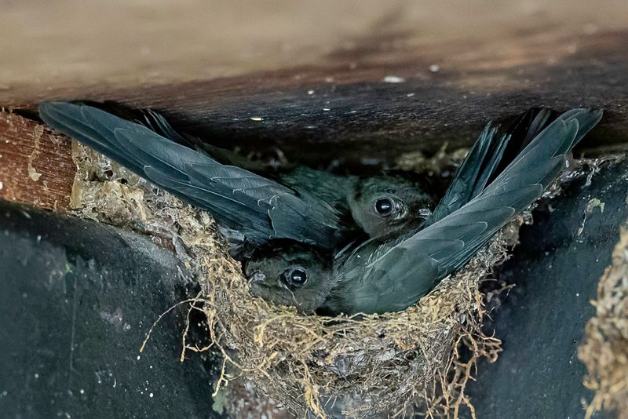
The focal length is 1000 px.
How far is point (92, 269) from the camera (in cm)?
21.5
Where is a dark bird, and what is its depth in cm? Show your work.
Pixel: (423, 247)
Opposite edges: (272, 300), (599, 118)
Span in pixels = √((599 - 272)² + (300 - 118)²) = 374 px
True span ≈ 8.8 cm
Distance = focal length × true span / span in pixels = 1000 × 8.8 / 374 = 23.5 cm
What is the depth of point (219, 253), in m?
0.246
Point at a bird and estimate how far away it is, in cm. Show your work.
Pixel: (342, 194)
Opposite edges: (40, 112), (464, 198)
Span in pixels = √((464 - 40)² + (198 - 112)²) = 433 px
True span ≈ 11.6 cm
Distance = focal length × true span / span in pixels = 1000 × 11.6 / 433 = 26.8 cm
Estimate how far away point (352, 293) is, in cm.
25.0
